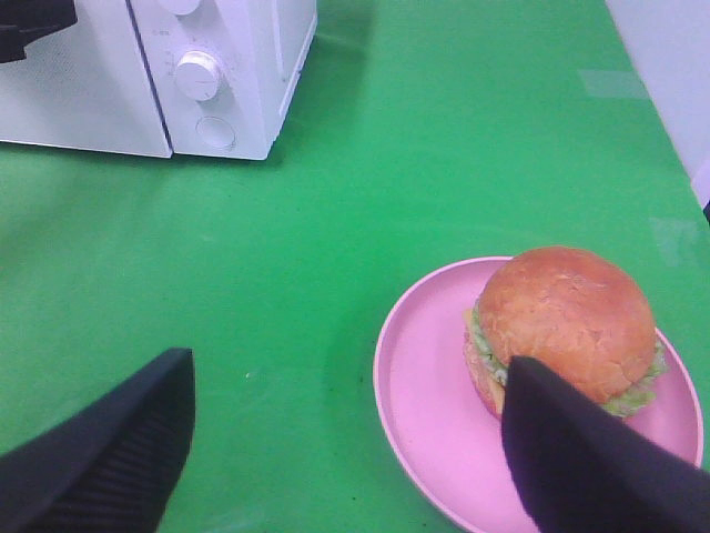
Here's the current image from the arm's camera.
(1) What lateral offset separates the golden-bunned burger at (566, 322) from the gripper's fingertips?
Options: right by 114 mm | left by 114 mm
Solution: right by 114 mm
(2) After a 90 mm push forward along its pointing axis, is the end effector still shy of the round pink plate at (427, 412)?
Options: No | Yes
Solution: Yes
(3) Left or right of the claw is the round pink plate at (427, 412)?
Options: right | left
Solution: right
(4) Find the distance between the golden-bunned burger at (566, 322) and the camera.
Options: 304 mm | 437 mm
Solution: 304 mm
